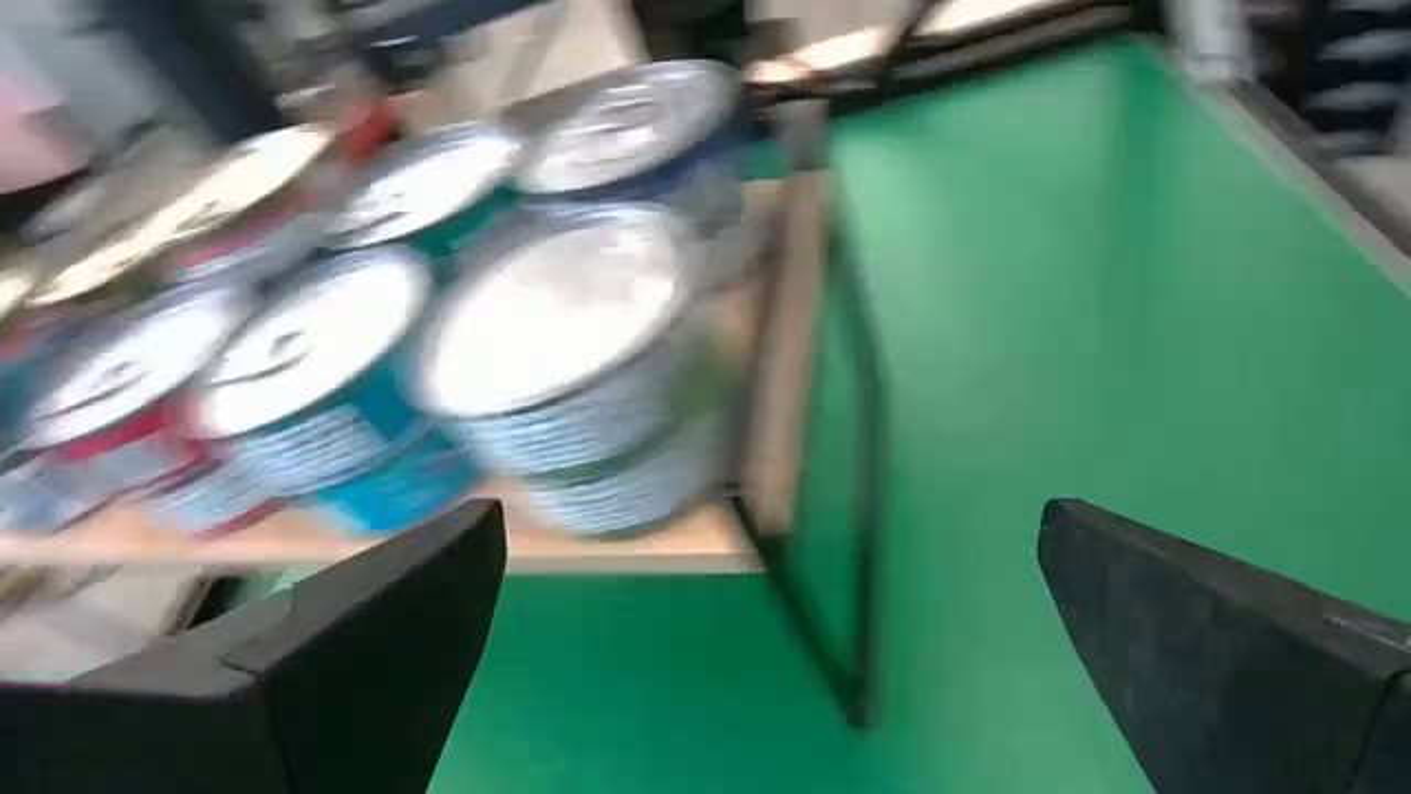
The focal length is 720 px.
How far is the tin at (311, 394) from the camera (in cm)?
22.3
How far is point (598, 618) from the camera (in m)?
0.377
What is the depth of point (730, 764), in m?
0.307
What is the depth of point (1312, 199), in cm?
40.8
